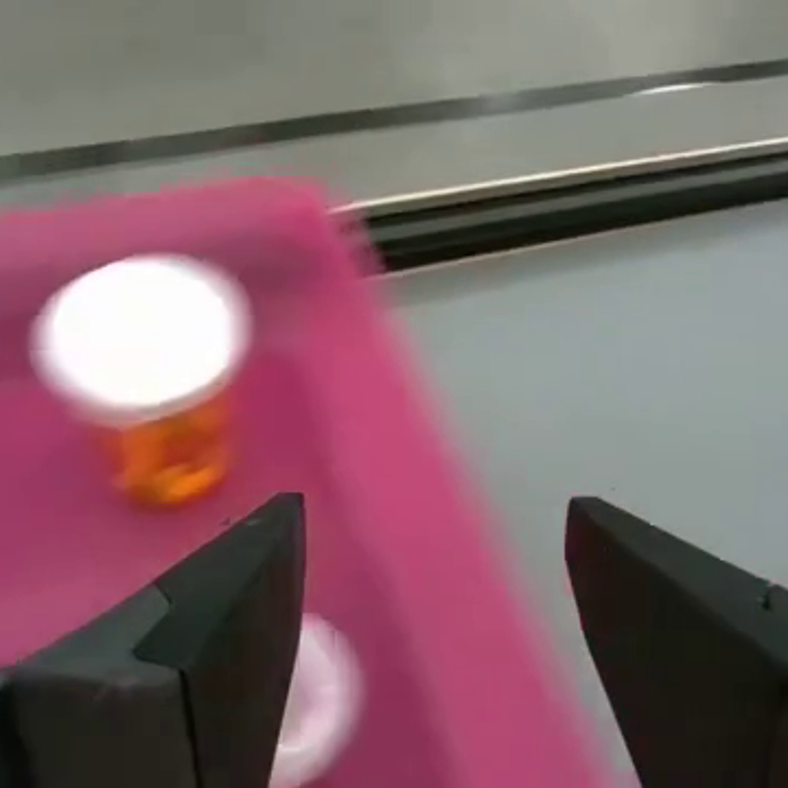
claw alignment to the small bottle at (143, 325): Left by 6.8 cm and up by 1.3 cm
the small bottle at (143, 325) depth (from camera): 17.6 cm
